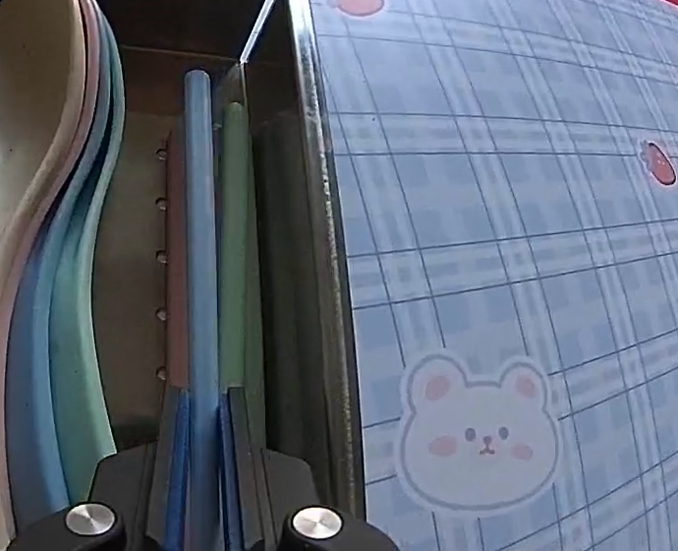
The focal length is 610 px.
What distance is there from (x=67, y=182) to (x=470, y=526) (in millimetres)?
151

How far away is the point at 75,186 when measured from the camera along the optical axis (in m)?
0.130

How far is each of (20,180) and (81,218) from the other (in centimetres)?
1.9

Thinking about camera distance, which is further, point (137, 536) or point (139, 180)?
point (139, 180)

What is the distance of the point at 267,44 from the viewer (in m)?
0.166

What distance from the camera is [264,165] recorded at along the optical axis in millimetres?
161

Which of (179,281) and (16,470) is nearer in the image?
(16,470)

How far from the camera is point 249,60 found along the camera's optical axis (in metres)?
0.178

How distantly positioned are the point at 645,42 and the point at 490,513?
30.0 centimetres

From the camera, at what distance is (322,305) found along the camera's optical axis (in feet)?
0.433

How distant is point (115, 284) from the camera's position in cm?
15.1

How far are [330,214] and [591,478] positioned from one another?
5.71 inches

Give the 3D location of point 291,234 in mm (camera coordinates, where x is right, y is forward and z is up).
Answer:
(-11, 146, 10)

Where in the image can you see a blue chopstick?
[198, 223]

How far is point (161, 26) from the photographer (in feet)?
0.547

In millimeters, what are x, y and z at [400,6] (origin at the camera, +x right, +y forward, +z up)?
(30, 235, 110)

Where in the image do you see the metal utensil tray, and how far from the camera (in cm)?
[318, 183], 14.0 cm

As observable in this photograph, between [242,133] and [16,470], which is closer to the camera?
[16,470]

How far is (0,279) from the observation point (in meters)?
0.111
